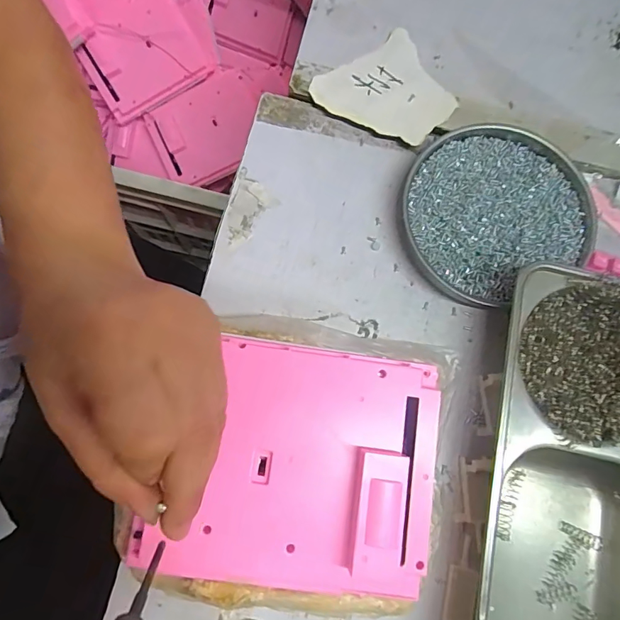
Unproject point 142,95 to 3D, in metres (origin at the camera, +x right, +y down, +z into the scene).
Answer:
(-0.241, -0.309, 0.644)

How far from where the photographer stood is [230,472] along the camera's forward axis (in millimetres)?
241

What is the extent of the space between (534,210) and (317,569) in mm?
284

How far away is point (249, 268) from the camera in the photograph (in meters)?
0.324

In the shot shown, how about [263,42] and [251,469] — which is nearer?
[251,469]

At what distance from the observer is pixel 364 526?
225 millimetres

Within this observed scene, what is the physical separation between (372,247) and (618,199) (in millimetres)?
199

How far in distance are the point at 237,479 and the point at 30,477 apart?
186mm

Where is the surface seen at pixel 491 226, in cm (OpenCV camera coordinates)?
(13.4, -6.2, 33.2)

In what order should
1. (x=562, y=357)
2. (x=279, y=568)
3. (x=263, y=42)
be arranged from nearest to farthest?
1. (x=279, y=568)
2. (x=562, y=357)
3. (x=263, y=42)

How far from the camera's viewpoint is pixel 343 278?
0.329 metres

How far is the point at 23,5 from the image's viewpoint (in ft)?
0.841

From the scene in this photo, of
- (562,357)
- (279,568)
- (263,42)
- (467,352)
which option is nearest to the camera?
(279,568)

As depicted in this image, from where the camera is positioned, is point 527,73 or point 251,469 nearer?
point 251,469

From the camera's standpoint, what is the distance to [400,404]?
0.828 feet

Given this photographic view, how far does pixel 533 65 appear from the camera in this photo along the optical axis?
0.361 metres

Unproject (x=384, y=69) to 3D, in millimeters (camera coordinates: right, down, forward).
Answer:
(59, -191, 355)

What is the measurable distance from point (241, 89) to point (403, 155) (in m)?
0.407

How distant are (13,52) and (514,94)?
1.127ft

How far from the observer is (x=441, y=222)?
0.333 m

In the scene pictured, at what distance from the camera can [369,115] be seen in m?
0.349

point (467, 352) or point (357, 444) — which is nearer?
point (357, 444)

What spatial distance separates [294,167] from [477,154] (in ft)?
0.454
